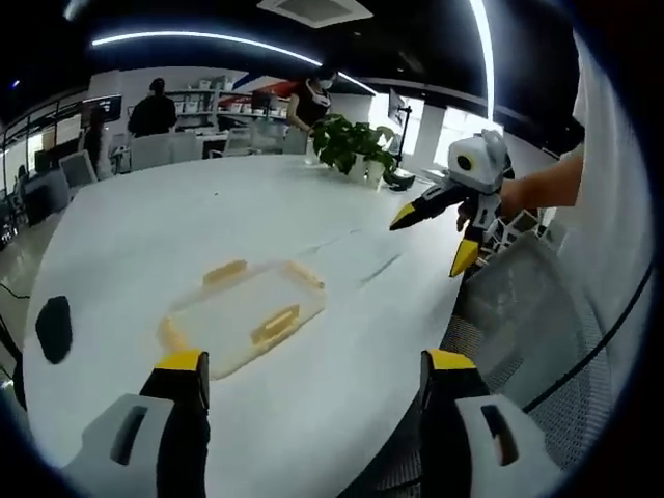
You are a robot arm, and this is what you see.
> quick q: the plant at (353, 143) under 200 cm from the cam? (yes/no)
Yes
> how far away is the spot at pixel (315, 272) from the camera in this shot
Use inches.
12.3 in
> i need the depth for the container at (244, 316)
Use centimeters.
22.3 cm
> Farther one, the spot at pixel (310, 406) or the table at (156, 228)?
The table at (156, 228)
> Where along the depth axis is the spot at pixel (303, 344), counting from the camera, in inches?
8.2 in
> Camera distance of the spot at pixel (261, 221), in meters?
0.424 m
